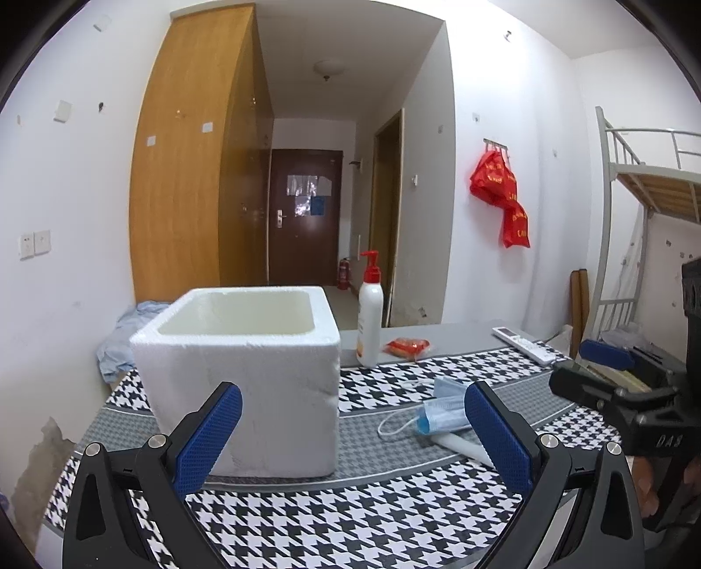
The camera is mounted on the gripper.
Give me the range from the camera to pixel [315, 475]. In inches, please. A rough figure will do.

9 inches, roughly.

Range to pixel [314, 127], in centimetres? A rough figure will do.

It's roughly 332 centimetres from the lens.

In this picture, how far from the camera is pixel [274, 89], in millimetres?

2236 millimetres.

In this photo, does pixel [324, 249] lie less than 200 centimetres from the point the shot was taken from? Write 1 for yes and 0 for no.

0

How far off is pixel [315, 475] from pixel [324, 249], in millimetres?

Roughly 3823 millimetres.

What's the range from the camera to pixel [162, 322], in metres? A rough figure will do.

Close to 0.21 metres.

